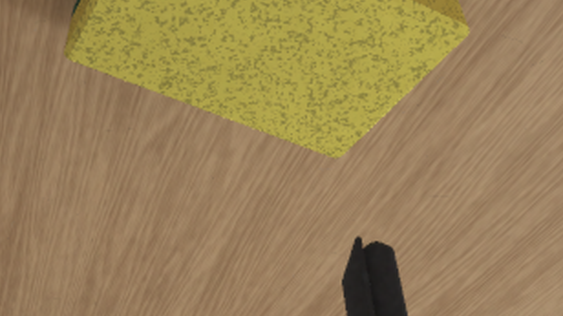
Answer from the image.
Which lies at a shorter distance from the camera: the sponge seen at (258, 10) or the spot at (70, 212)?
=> The sponge seen at (258, 10)
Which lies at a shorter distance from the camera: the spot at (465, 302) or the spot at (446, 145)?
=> The spot at (446, 145)
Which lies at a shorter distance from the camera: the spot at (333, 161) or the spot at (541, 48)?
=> The spot at (541, 48)
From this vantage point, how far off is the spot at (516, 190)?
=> 353 millimetres
